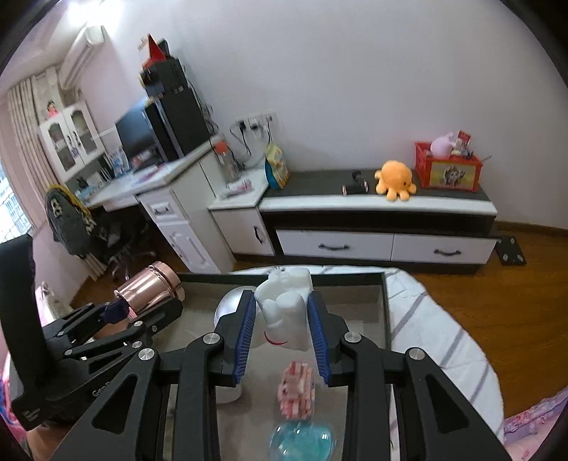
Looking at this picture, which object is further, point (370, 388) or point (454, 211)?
point (454, 211)

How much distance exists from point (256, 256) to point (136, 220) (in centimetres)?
108.7

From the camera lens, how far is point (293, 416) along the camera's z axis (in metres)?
0.13

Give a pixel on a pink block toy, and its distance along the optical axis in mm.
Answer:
(298, 390), 131 mm

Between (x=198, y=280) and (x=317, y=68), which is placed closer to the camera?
(x=198, y=280)

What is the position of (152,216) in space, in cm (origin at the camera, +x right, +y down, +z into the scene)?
(-71.6, -15.1, 107.3)

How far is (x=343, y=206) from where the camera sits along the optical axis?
89.0cm

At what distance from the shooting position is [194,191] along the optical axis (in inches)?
41.19

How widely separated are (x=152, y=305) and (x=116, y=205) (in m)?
1.35

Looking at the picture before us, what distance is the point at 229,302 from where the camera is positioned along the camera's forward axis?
13.6cm

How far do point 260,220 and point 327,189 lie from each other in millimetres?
360

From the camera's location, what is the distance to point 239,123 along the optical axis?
3.679ft

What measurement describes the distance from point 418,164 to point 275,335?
3.775 feet

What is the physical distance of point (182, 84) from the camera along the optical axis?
2.892ft

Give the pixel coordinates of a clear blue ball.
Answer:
(301, 441)

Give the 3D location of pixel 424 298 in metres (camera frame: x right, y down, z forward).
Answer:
(0.168, 0.065, 0.207)

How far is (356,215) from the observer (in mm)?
920

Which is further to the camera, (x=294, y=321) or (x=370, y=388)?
(x=294, y=321)

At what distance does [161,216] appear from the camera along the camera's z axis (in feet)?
3.44
